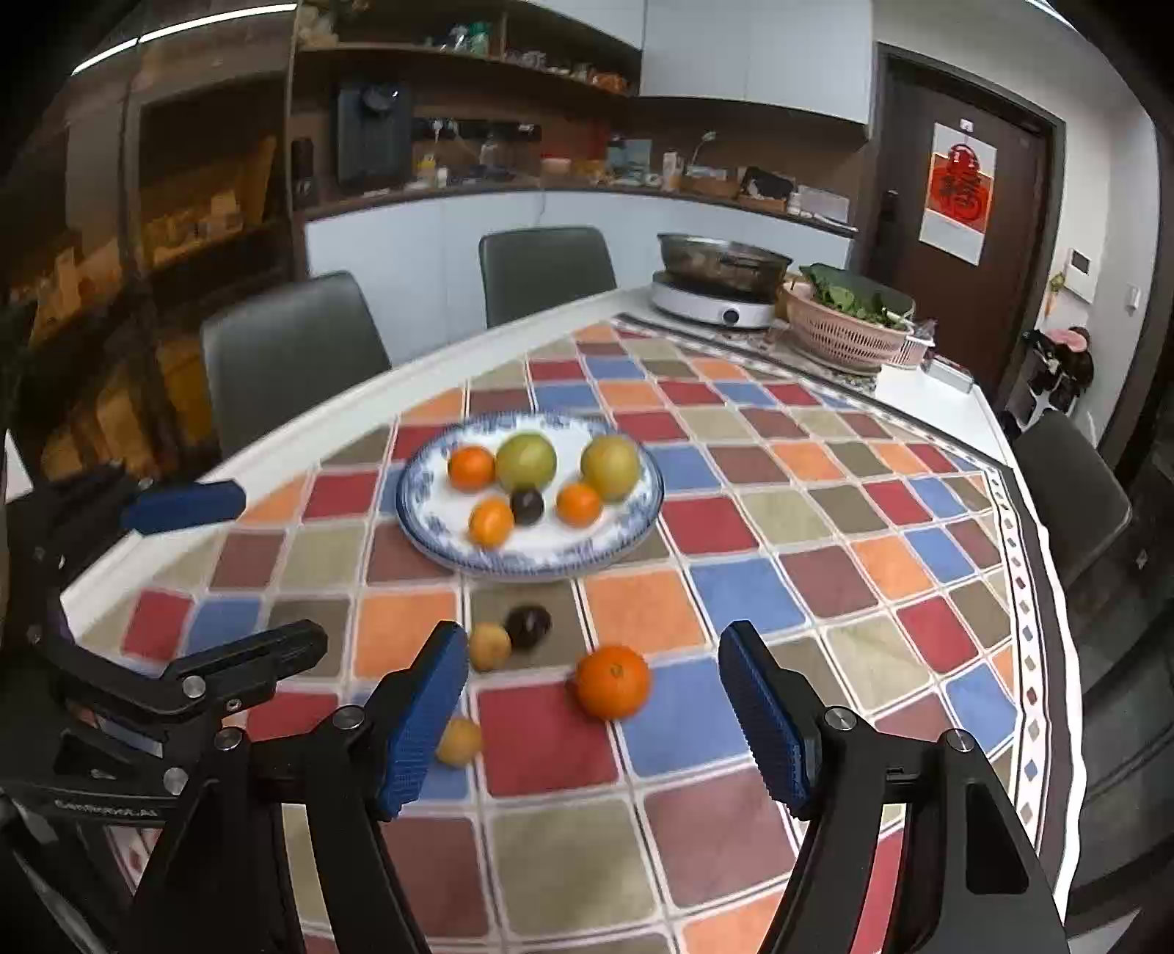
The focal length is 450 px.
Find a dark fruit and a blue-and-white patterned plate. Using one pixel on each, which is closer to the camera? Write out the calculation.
Dark fruit: at (527, 624), depth ~ 24.9 cm
Blue-and-white patterned plate: at (434, 511), depth ~ 33.5 cm
Depths: 24.9 < 33.5
Closer to the camera: dark fruit
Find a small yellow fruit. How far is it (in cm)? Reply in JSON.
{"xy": [458, 746], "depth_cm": 18.9}
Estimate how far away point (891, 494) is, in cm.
40.4
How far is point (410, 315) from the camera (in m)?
1.048
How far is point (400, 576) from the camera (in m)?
0.295
